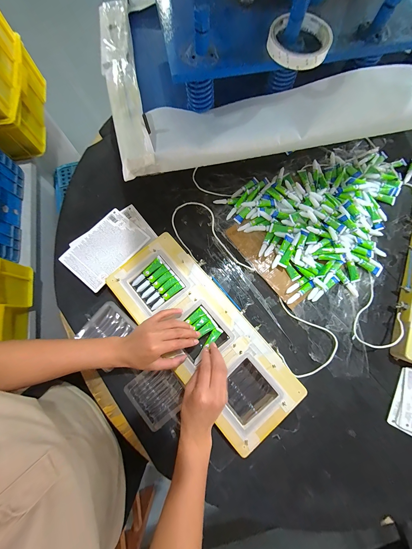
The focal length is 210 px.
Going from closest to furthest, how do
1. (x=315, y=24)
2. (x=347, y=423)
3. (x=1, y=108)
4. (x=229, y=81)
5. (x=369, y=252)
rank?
1. (x=315, y=24)
2. (x=229, y=81)
3. (x=347, y=423)
4. (x=369, y=252)
5. (x=1, y=108)

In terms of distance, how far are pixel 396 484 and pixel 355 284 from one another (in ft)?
1.260

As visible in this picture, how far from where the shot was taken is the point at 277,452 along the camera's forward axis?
1.360 ft

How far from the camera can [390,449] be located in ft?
1.380

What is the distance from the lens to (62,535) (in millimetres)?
202

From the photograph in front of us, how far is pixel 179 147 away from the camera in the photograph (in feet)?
1.197

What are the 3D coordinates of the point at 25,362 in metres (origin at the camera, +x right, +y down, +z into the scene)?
(-0.267, 0.129, 0.314)

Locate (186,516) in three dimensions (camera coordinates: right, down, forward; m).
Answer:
(-0.027, 0.333, 0.298)

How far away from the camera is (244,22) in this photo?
13.52 inches

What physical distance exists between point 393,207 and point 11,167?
112.4cm

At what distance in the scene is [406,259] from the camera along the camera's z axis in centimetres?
49.0

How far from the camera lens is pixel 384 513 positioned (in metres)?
0.406

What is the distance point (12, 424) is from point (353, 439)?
555mm

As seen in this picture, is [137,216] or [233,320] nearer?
[233,320]

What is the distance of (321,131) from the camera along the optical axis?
37.7 cm

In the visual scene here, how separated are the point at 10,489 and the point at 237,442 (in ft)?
1.065

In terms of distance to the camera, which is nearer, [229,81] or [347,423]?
[229,81]

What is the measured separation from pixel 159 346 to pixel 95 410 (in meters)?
0.217

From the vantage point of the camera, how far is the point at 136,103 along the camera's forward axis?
364 mm

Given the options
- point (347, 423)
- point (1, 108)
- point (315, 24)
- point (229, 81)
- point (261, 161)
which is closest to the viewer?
point (315, 24)

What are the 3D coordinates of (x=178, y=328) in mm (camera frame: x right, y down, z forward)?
(-49, 96, 379)

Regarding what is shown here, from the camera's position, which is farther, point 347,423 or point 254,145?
point 347,423

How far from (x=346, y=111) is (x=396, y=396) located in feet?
1.796
